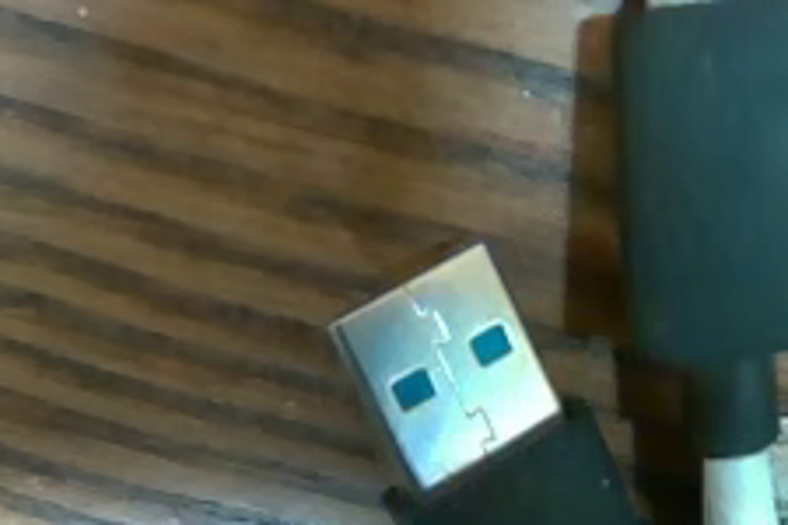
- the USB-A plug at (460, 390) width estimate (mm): 11
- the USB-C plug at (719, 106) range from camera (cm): 7
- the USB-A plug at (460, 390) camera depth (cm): 8
